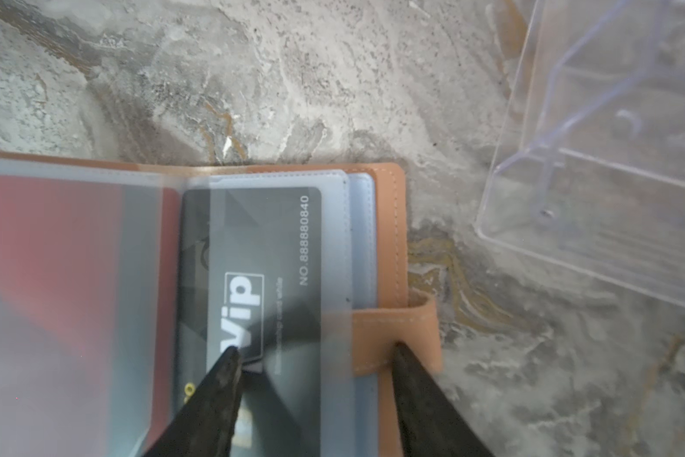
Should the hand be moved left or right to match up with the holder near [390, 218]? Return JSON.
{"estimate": "right"}

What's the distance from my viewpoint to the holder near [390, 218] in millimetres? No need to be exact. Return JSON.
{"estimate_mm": 102}

